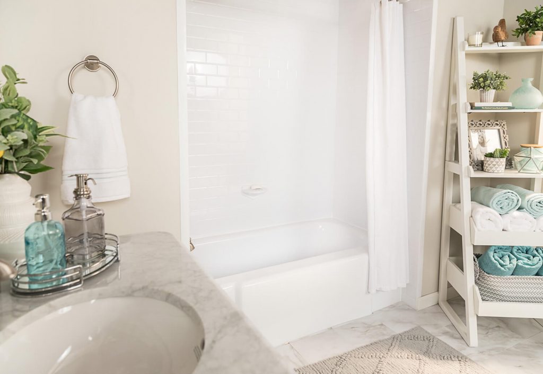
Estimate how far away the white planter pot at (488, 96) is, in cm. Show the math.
Endpoints: (479, 91), (495, 91)
Physical size ≈ 10.2 cm
Apparent size = 495 - 479 = 16 px
Focal length ≈ 380 px
Depth = focal length · physical size / apparent size = 380 · 10.2 / 16 = 242.2 cm
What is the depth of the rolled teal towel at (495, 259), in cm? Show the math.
Endpoints: (478, 261), (516, 261)
Physical size ≈ 22.4 cm
Apparent size = 516 - 478 = 38 px
Depth = focal length · physical size / apparent size = 380 · 22.4 / 38 = 224.0 cm
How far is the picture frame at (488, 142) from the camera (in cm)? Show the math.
Endpoints: (482, 119), (482, 170)
Physical size ≈ 32.5 cm
Apparent size = 170 - 119 = 51 px
Depth = focal length · physical size / apparent size = 380 · 32.5 / 51 = 242.2 cm
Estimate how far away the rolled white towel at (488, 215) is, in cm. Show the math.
Endpoints: (471, 217), (501, 217)
Physical size ≈ 17.1 cm
Apparent size = 501 - 471 = 30 px
Depth = focal length · physical size / apparent size = 380 · 17.1 / 30 = 216.6 cm
